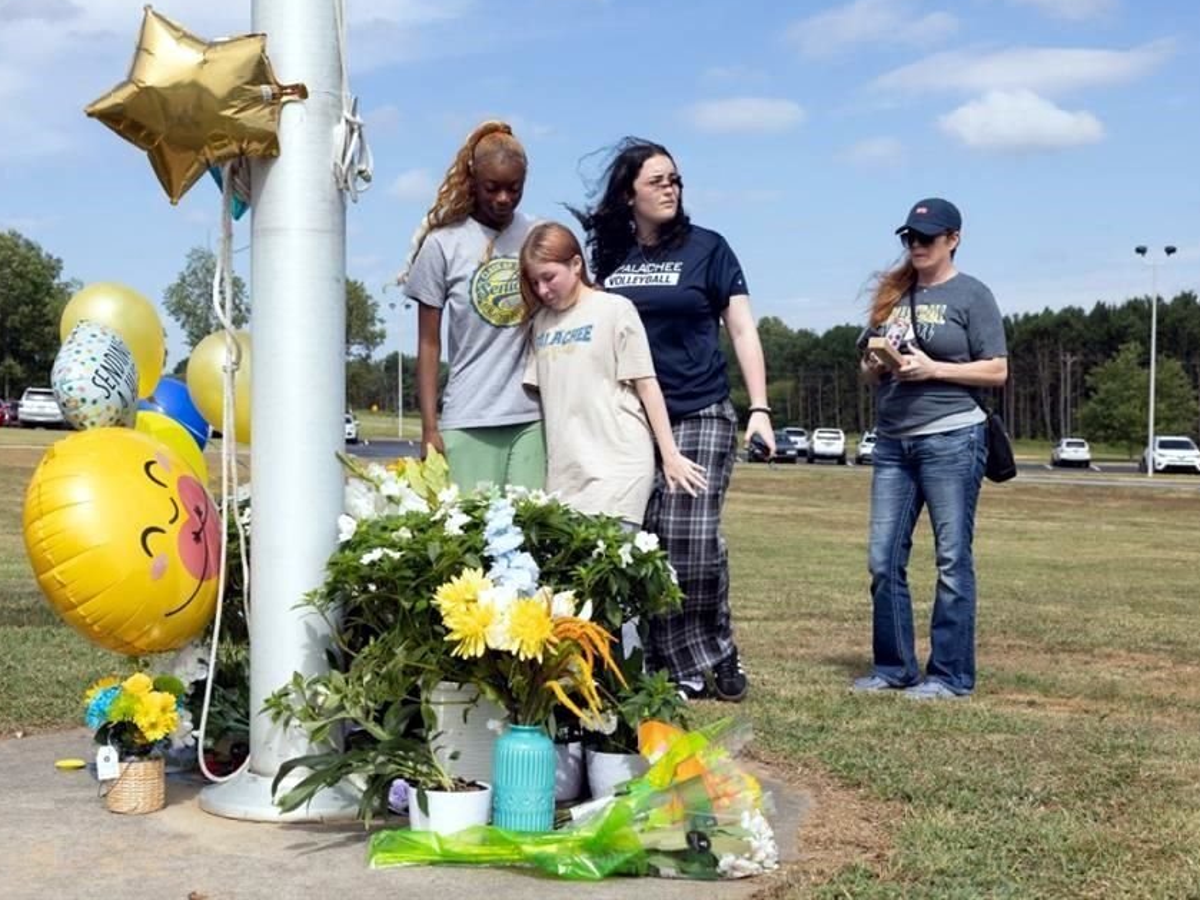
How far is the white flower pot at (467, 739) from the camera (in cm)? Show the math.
Opposite edges: (467, 685), (467, 779)
Physical size ≈ 25.3 cm
Apparent size = 779 - 685 = 94 px
Focal length ≈ 1490 px
Depth = focal length * physical size / apparent size = 1490 * 25.3 / 94 = 401.0 cm
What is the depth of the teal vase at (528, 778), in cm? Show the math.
Opposite edges: (527, 726), (525, 832)
Physical size ≈ 27.1 cm
Apparent size = sqrt((527 - 525)^2 + (832 - 726)^2) = 106 px
Depth = focal length * physical size / apparent size = 1490 * 27.1 / 106 = 380.9 cm
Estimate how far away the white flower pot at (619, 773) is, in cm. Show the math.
Opposite edges: (586, 766), (647, 766)
Physical size ≈ 16.7 cm
Apparent size = 647 - 586 = 61 px
Depth = focal length * physical size / apparent size = 1490 * 16.7 / 61 = 407.9 cm
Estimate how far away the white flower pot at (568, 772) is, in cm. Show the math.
Opposite edges: (569, 743), (571, 801)
Physical size ≈ 16.4 cm
Apparent size = sqrt((571 - 569)^2 + (801 - 743)^2) = 58 px
Depth = focal length * physical size / apparent size = 1490 * 16.4 / 58 = 421.3 cm
